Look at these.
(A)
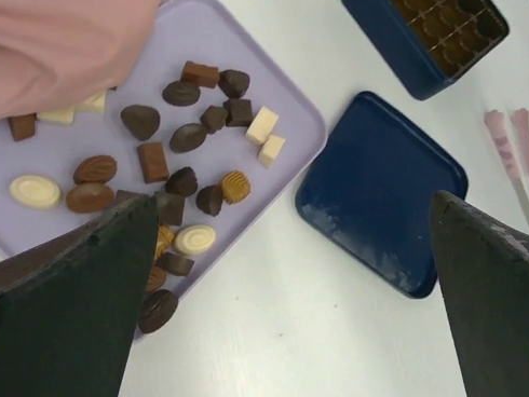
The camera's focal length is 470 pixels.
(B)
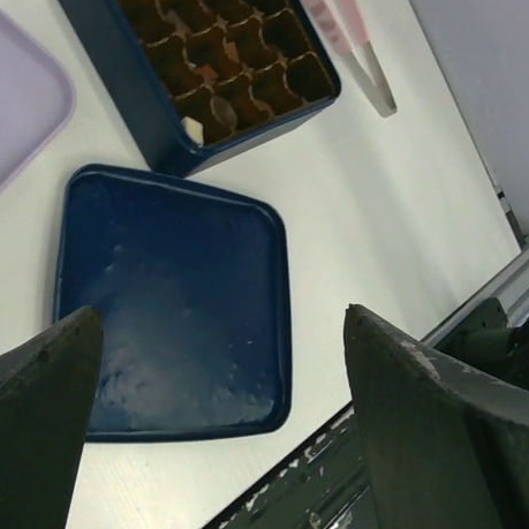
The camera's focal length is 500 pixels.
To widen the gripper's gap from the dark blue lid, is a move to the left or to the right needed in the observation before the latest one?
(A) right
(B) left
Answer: B
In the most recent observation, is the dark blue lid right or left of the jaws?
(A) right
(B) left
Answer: B
